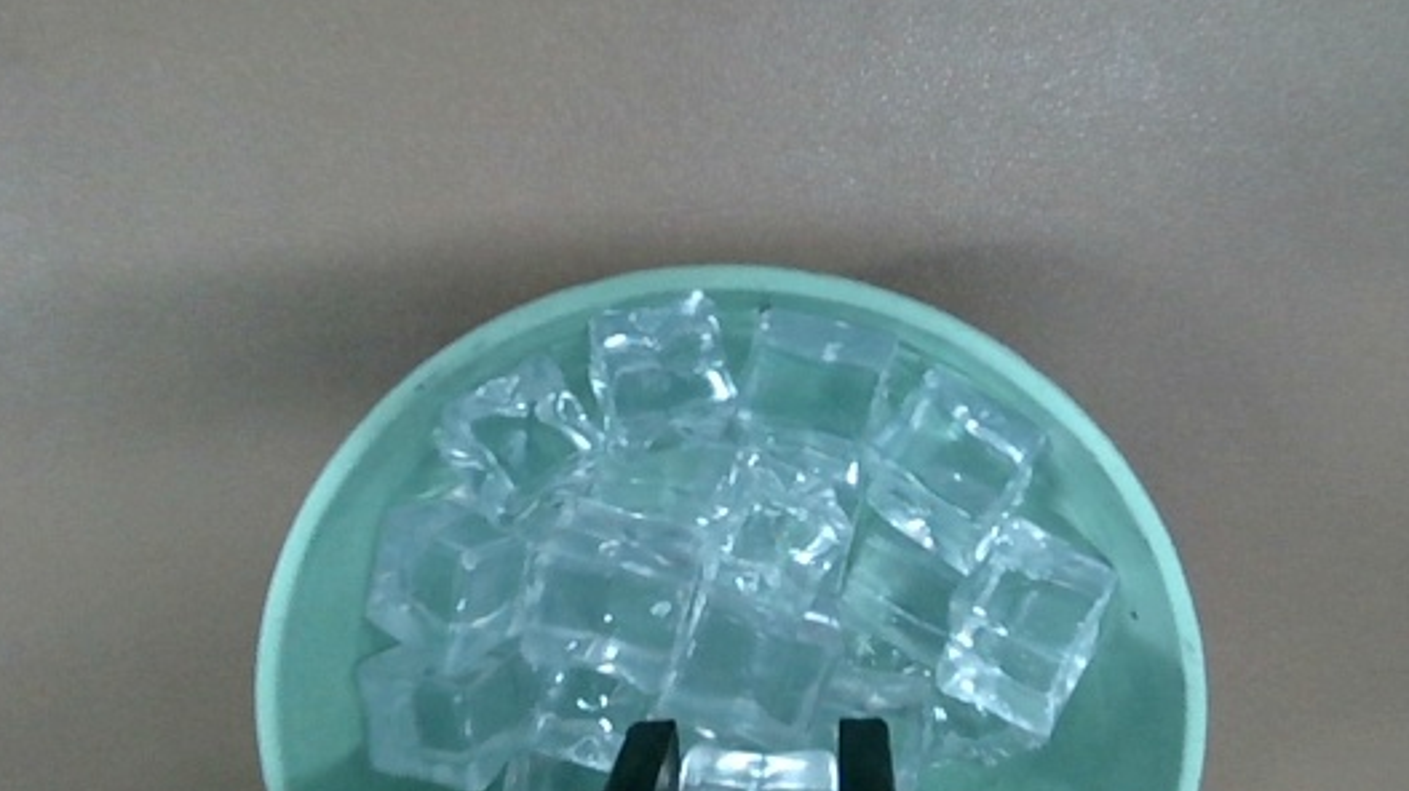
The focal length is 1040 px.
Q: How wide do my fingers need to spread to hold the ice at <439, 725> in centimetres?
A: Roughly 2.5 cm
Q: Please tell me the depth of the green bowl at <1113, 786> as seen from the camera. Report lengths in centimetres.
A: Roughly 15.5 cm
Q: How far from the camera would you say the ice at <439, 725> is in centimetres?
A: Roughly 16.1 cm
